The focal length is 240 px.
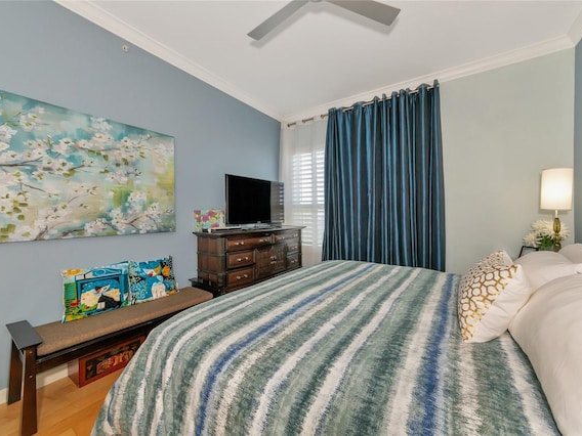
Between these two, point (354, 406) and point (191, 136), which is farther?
point (191, 136)

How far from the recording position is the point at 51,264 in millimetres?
1839

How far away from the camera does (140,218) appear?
229 cm

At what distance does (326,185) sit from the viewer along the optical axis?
3.49m

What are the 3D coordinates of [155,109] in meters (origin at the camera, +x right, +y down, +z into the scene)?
(-1.30, -1.05, 2.41)

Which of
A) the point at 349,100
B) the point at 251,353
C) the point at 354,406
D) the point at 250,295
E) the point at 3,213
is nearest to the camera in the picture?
the point at 354,406

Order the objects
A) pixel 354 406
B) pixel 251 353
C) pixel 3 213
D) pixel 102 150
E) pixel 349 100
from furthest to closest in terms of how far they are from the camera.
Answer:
pixel 349 100 > pixel 102 150 > pixel 3 213 > pixel 251 353 > pixel 354 406

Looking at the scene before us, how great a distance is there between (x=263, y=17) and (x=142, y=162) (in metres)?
1.64

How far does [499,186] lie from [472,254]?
0.77m

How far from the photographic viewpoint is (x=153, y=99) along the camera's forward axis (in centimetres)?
239

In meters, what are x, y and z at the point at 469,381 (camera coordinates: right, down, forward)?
(0.52, 0.48, 0.69)

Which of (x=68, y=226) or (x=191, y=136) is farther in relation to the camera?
(x=191, y=136)

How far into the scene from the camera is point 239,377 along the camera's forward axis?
0.77 meters

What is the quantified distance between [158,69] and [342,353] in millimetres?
2894

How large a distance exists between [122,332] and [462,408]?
2012 mm

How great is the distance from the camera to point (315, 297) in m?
1.33

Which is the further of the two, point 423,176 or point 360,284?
point 423,176

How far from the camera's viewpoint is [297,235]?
3.45 m

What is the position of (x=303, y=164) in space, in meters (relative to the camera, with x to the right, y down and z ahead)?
(0.22, -0.85, 3.84)

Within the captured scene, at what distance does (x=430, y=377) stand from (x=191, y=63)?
3.22 meters

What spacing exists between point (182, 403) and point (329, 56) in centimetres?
293

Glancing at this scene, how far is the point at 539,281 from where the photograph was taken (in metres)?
1.00

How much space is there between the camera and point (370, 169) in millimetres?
3167
